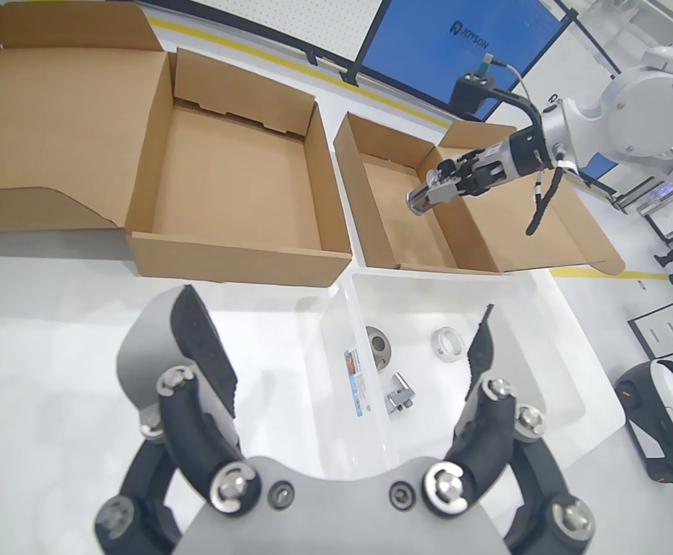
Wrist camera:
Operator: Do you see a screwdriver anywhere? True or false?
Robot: false
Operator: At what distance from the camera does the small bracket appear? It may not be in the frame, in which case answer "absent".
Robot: roughly 33.1 centimetres
